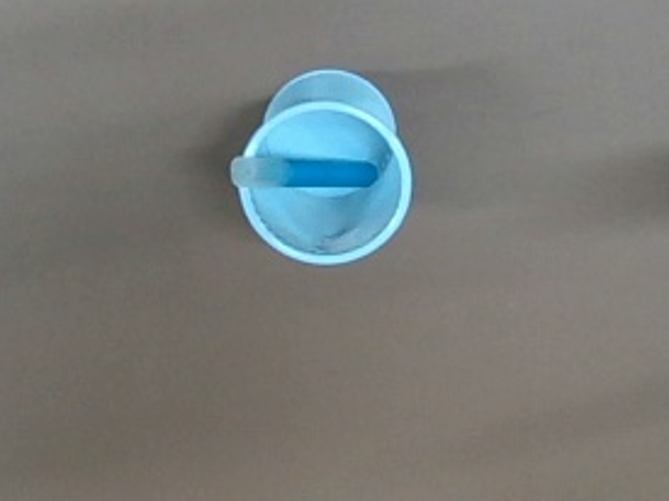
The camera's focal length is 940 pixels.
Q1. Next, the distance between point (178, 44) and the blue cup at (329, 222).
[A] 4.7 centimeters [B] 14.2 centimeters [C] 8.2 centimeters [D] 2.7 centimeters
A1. B

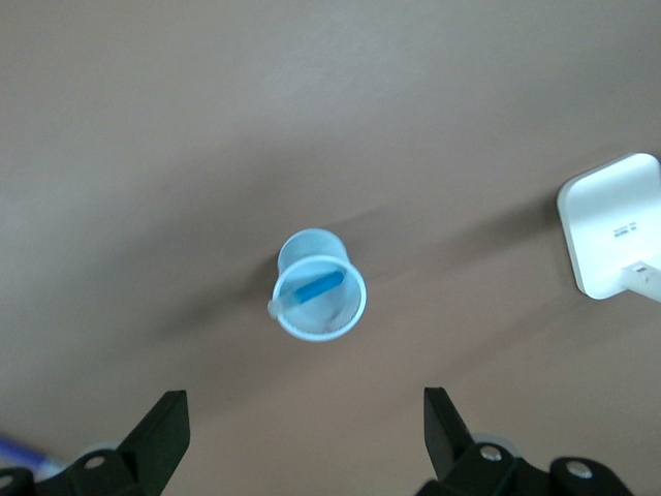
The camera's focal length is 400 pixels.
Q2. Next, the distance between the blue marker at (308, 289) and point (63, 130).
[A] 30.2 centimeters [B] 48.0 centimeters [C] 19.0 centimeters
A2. A

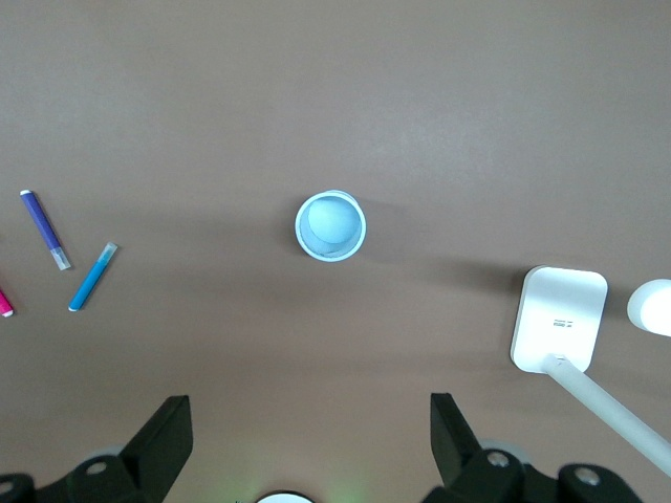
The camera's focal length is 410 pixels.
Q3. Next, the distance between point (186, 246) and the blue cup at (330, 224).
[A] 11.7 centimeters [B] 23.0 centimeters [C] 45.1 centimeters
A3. B

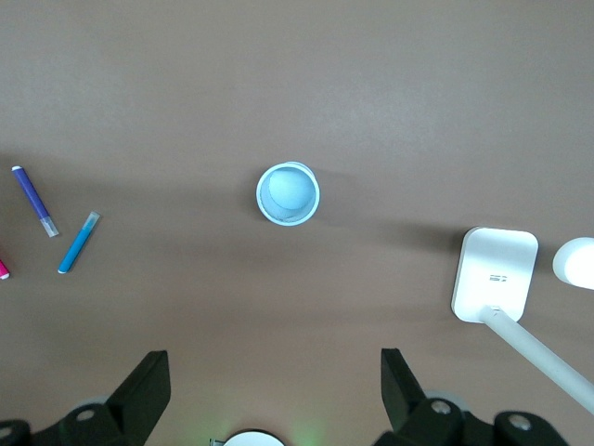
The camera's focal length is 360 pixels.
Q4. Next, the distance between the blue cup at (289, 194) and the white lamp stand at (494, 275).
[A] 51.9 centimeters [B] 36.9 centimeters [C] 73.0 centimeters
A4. B

